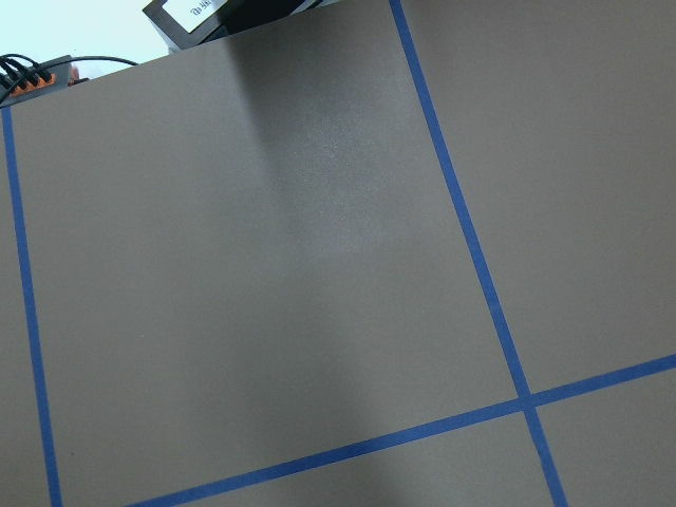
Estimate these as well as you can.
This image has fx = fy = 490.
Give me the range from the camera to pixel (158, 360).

About 428 mm.

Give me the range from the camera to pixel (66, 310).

About 445 mm.

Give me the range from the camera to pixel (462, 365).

About 402 mm.

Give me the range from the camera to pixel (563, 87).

About 436 mm.

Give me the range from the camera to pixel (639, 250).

About 404 mm.

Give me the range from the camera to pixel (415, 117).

About 445 mm.

